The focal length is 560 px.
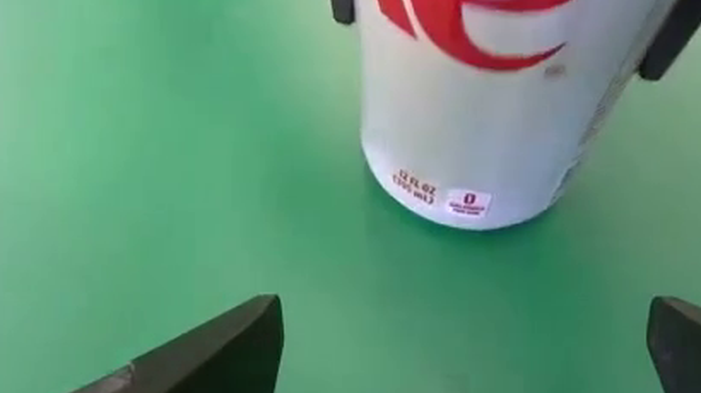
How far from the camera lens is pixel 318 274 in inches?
5.68

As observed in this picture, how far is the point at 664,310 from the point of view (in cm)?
9.4

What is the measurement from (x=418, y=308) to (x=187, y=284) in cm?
5.8

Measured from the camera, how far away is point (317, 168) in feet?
0.531

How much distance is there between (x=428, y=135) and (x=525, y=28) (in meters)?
0.036

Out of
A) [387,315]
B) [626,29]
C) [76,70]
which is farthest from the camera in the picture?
[76,70]

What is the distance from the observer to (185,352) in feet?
0.265

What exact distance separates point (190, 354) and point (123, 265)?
2.98 inches

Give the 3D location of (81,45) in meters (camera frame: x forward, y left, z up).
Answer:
(0.188, 0.084, 0.047)

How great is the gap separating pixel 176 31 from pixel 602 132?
0.463 ft

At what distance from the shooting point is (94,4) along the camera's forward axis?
197 mm

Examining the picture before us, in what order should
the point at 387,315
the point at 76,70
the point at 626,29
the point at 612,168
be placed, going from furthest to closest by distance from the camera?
the point at 76,70 > the point at 612,168 > the point at 387,315 > the point at 626,29

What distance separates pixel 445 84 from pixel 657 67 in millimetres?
44

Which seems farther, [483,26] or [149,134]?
[149,134]

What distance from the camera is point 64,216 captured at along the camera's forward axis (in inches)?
6.11

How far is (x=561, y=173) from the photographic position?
129mm

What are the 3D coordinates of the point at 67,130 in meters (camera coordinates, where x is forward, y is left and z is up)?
(0.170, 0.080, 0.019)

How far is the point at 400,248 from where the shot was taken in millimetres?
148

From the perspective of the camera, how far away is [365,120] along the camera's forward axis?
0.466 feet

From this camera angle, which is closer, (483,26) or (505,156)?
(483,26)

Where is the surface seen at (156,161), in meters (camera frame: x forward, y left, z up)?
(0.164, 0.054, 0.010)

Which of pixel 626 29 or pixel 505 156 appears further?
pixel 505 156

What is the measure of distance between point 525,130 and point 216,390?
75 millimetres
